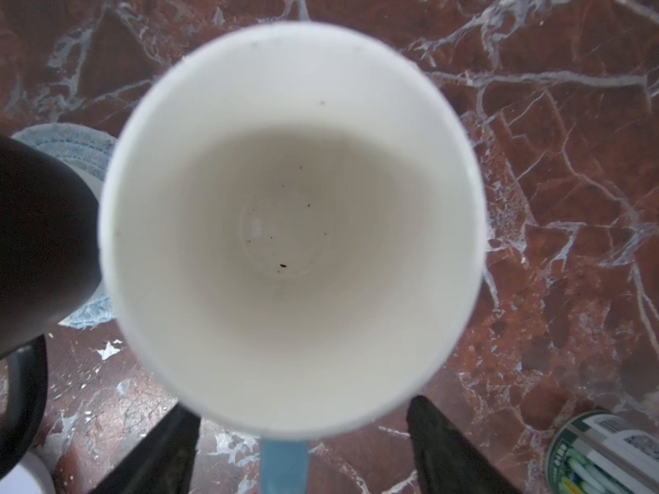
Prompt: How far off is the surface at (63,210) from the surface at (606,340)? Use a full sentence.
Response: The surface at (606,340) and the surface at (63,210) are 33.2 cm apart.

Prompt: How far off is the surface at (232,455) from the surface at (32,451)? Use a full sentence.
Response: The surface at (32,451) and the surface at (232,455) are 12.1 cm apart.

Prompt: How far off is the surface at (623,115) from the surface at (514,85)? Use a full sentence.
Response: The surface at (514,85) and the surface at (623,115) are 8.2 cm apart.

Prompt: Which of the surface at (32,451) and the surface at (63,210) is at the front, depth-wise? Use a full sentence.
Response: Between the surface at (32,451) and the surface at (63,210), the lens is nearest to the surface at (63,210).

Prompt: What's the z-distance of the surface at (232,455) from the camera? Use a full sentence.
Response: Along the camera's viewing axis, the surface at (232,455) is 17.5 cm out.

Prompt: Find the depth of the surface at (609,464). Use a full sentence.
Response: Judging by eye, the surface at (609,464) is 19.2 cm from the camera.

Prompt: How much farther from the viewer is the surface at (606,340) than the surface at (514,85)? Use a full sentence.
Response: The range offset of the surface at (606,340) beyond the surface at (514,85) is 3.0 cm.

